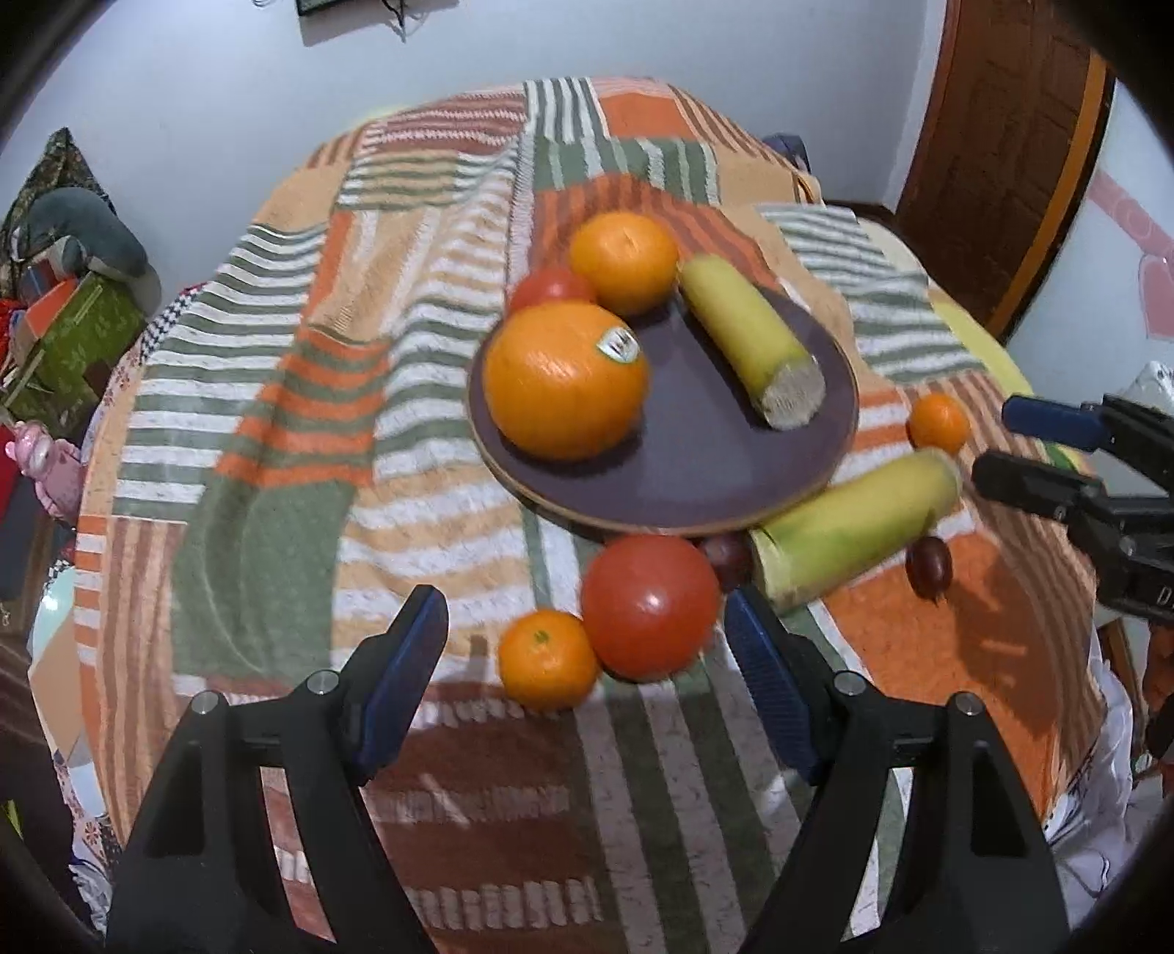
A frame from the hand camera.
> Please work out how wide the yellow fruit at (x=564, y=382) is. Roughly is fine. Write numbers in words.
six centimetres
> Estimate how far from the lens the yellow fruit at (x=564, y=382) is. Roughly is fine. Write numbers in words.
sixteen centimetres
